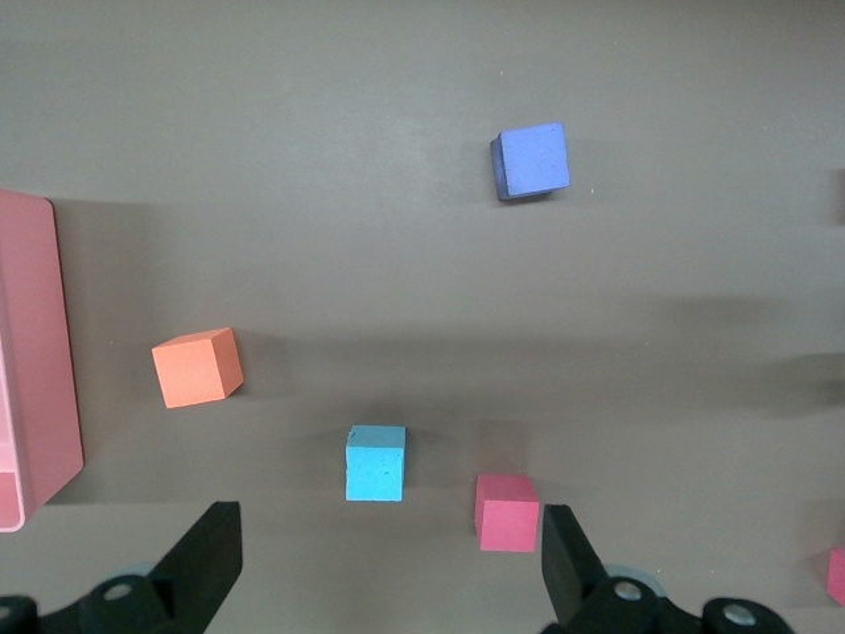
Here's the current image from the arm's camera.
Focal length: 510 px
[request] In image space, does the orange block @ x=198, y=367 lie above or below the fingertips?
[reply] above
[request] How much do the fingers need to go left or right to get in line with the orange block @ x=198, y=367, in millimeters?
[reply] left by 212 millimeters
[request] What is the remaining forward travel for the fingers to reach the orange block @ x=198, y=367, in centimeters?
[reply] 33.2 centimeters
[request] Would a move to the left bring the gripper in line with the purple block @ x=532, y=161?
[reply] no
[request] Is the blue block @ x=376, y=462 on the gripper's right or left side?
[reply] left
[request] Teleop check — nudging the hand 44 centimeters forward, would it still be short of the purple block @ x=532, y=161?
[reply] no
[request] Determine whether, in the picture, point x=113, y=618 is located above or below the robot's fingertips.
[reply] below
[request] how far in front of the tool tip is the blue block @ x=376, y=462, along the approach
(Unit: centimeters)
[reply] 34.0 centimeters
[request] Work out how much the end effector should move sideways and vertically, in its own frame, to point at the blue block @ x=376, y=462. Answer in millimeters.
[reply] left by 40 millimeters, down by 108 millimeters
